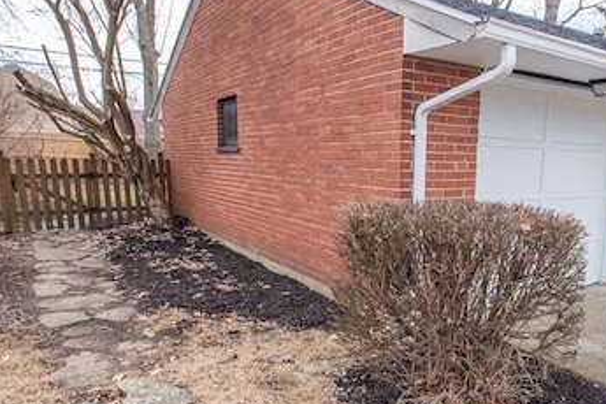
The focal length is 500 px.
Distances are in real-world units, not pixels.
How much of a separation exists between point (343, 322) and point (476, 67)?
2.64m

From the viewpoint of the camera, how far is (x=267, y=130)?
264 inches

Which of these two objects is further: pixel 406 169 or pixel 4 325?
pixel 4 325

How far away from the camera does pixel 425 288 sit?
2494 millimetres

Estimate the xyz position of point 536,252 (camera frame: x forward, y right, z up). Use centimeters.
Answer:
(243, 121, -25)

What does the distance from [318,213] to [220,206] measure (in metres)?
3.60

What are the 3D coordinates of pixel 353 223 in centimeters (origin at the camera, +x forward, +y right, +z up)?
(286, 30, -13)

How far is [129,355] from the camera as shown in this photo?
405 cm

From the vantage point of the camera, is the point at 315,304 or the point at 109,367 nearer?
the point at 109,367

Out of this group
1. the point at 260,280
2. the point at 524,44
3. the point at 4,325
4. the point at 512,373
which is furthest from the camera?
the point at 260,280

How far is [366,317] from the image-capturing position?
2.80 meters

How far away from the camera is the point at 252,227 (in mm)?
7413

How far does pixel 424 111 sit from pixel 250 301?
270cm

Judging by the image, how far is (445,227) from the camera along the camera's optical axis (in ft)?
7.94

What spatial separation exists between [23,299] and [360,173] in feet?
12.3

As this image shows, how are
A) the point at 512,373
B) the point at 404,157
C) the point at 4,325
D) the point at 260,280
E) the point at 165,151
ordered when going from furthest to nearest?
1. the point at 165,151
2. the point at 260,280
3. the point at 4,325
4. the point at 404,157
5. the point at 512,373

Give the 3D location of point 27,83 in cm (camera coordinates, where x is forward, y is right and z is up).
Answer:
(891, -399, 169)

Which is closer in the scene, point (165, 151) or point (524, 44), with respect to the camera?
point (524, 44)

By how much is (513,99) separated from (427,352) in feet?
9.98

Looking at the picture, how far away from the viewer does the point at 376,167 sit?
437cm

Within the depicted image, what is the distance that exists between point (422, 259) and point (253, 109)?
504 cm

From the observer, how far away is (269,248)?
22.4 ft

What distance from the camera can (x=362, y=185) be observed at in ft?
15.1
